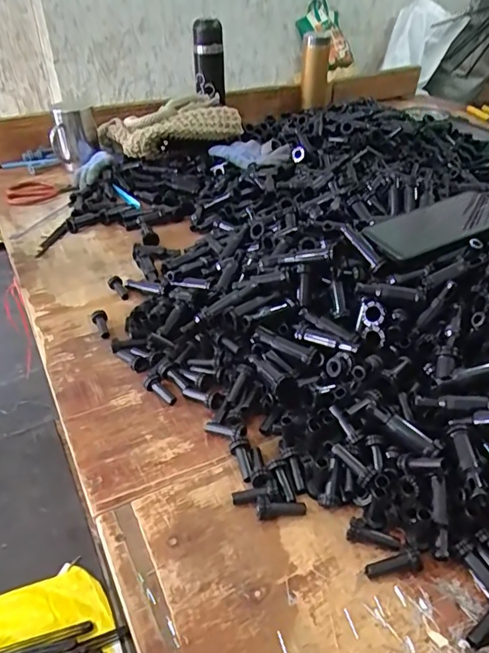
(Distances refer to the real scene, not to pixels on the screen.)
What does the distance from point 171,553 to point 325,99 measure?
114.4cm

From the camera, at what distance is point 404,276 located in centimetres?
51.4

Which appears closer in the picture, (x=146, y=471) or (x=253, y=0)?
(x=146, y=471)

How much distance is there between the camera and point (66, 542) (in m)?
1.161

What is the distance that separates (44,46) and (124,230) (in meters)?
2.100

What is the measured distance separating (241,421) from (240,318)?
10.9 cm

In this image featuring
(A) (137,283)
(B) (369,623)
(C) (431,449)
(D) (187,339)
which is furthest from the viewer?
(A) (137,283)

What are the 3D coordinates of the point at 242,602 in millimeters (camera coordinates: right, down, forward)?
(-1, 189, 352)

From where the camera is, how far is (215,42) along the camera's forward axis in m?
1.037

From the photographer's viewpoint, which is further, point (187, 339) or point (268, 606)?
point (187, 339)

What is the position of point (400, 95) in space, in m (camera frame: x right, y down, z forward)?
(0.414, -0.610, 1.358)

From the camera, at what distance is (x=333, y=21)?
8.186 ft

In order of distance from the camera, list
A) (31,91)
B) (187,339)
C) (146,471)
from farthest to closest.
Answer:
(31,91) > (187,339) > (146,471)

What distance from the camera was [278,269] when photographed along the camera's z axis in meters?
0.555

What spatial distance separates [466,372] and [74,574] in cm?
98.1

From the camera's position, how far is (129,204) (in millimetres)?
843

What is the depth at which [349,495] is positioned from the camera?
0.403 meters

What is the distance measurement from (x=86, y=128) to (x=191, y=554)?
0.881 metres

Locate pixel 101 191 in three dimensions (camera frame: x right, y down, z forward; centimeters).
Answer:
(-24.7, -23.2, 88.6)

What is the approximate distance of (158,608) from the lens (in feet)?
1.145

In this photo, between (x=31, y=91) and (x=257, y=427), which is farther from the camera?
(x=31, y=91)

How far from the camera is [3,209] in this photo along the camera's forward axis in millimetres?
858

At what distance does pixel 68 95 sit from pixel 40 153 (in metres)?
1.652
